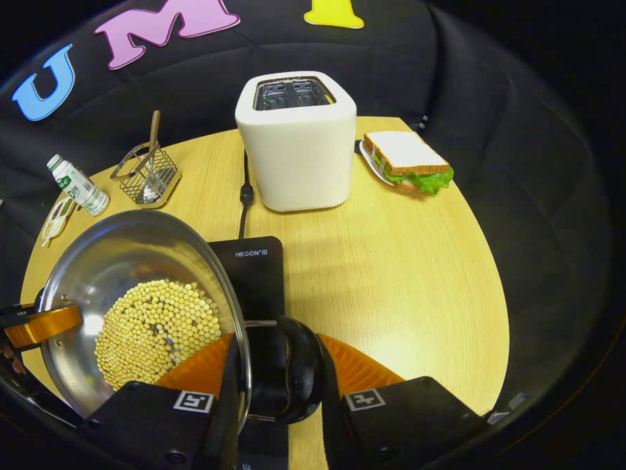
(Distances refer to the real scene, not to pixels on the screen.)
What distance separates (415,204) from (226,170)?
334mm

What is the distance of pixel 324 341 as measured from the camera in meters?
0.122

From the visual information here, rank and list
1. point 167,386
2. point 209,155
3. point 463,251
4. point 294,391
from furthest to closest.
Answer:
1. point 209,155
2. point 463,251
3. point 294,391
4. point 167,386

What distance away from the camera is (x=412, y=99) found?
23.85 inches

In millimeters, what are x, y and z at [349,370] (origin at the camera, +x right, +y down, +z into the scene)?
(21, 73, 90)

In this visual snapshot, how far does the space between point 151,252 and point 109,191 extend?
0.452 m

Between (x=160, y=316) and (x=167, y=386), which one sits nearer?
(x=167, y=386)

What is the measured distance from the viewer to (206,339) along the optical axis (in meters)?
0.163

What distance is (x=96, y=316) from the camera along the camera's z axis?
0.511ft

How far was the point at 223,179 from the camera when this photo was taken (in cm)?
37.4

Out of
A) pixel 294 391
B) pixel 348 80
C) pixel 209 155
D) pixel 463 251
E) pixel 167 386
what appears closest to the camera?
pixel 167 386

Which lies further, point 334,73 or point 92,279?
point 334,73

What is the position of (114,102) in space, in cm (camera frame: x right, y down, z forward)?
(-55.2, -46.3, 34.6)

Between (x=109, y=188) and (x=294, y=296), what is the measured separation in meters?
0.584

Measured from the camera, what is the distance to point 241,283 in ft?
0.692

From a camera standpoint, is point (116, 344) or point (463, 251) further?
point (463, 251)

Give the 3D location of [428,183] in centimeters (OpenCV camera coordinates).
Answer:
(16.7, -8.2, 28.3)

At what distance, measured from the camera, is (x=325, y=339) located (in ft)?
0.409

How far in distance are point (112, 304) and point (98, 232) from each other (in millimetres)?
103

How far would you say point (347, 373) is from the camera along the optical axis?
87mm

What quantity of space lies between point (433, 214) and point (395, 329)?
0.191 meters

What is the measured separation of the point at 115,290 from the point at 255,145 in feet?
0.806

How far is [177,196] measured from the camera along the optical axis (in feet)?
1.183
